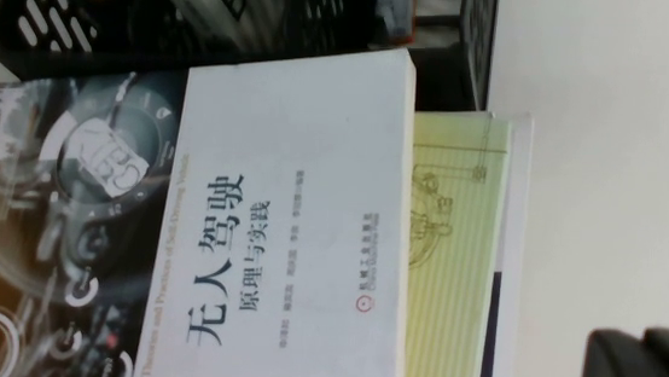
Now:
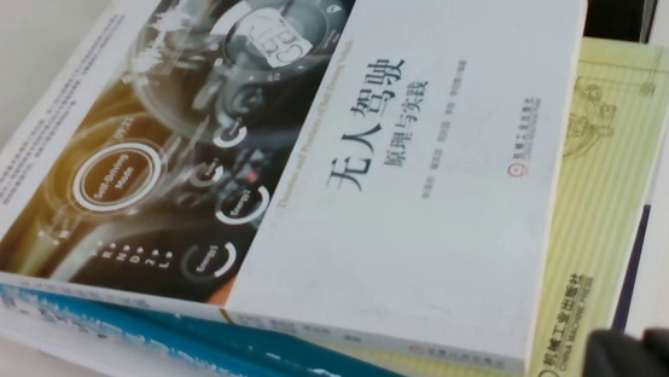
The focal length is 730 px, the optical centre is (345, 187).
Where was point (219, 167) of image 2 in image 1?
[76, 332]
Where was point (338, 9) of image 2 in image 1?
[168, 112]
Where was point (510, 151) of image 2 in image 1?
[356, 281]
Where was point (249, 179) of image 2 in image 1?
[109, 344]
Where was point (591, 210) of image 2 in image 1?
[439, 327]
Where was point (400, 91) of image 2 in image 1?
[244, 215]
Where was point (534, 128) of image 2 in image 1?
[375, 251]
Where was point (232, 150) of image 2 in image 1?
[86, 309]
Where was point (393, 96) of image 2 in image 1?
[237, 222]
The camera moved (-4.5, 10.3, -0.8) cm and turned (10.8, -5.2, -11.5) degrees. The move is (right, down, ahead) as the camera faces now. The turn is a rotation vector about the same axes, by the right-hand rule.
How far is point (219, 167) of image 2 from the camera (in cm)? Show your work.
In image 1: (76, 332)
Lens distortion: small
Corrected for the turn = (76, 332) rotated by (-10.8, 5.2, 11.5) degrees = (100, 422)
Disparity in y = 422 − 167 = 255 px
Pixels from centre = 422 − 187 = 235 px
Depth = (focal length × move down − pixels from centre × move ahead) / disparity = (730 × 10.3 − 235 × (-0.8)) / 255 = (7519 − (-188)) / 255 = 7707 / 255 = 30.2 cm
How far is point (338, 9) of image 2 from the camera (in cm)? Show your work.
In image 1: (168, 112)
Lens distortion: small
Corrected for the turn = (168, 112) rotated by (-10.8, 5.2, 11.5) degrees = (242, 223)
Disparity in y = 223 − 9 = 214 px
Pixels from centre = 223 − 187 = 36 px
Depth = (focal length × move down − pixels from centre × move ahead) / disparity = (730 × 10.3 − 36 × (-0.8)) / 214 = (7519 − (-28.8)) / 214 = 7547.8 / 214 = 35.3 cm
